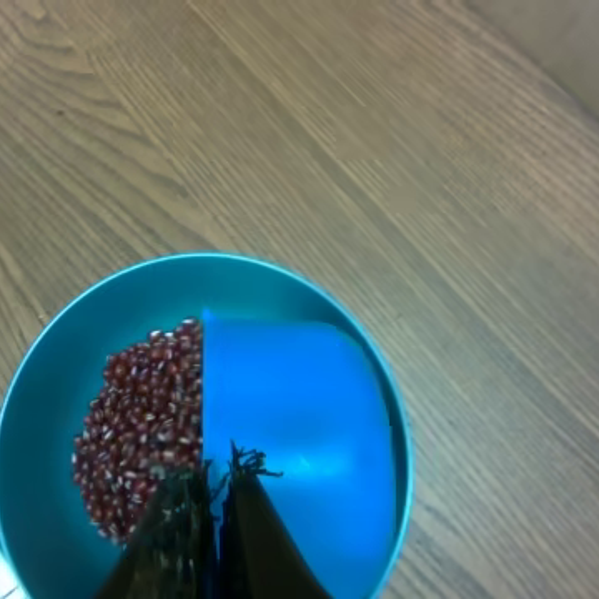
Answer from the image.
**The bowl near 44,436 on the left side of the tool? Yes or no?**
Yes.

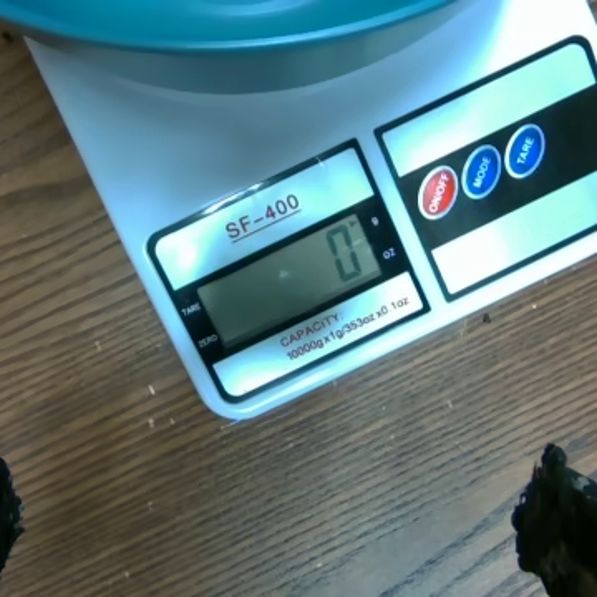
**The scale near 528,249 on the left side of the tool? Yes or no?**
No.

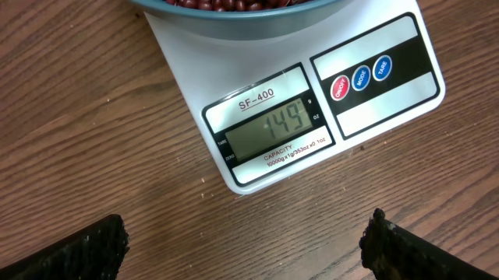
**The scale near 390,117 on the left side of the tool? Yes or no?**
No.

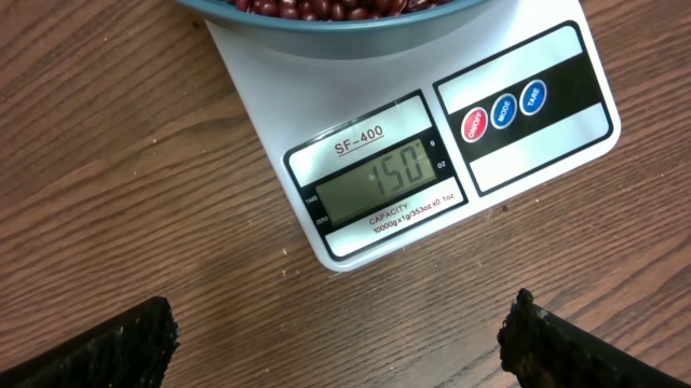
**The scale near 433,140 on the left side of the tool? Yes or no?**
No.

